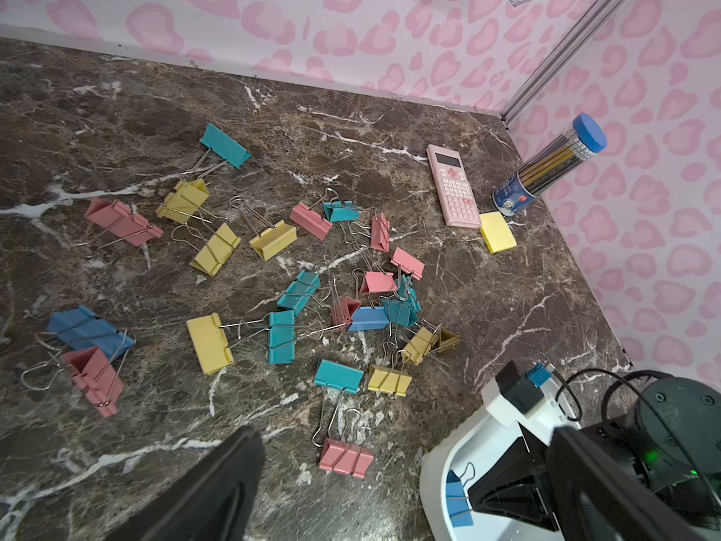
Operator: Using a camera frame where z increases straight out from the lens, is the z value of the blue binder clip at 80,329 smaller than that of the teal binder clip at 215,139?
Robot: yes
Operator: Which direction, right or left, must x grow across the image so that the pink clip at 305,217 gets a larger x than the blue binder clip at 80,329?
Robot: right
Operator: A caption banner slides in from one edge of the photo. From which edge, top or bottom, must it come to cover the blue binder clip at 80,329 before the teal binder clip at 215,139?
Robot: bottom
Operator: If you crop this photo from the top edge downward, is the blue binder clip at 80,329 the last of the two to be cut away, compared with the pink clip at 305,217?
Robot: yes
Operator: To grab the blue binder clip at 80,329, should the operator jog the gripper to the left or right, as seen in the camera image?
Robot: left
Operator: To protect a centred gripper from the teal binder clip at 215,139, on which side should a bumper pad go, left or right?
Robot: left
